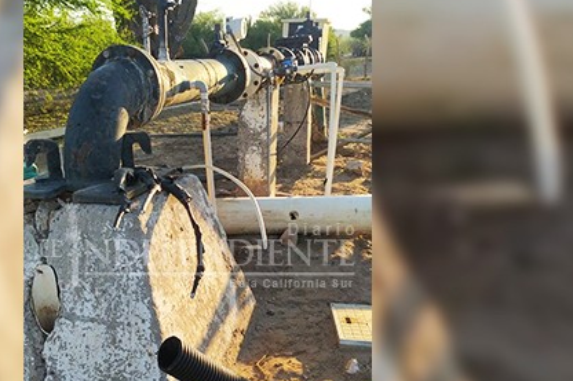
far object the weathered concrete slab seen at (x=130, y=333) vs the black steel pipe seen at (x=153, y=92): the black steel pipe
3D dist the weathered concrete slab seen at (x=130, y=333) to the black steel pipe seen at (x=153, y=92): 1.06 m
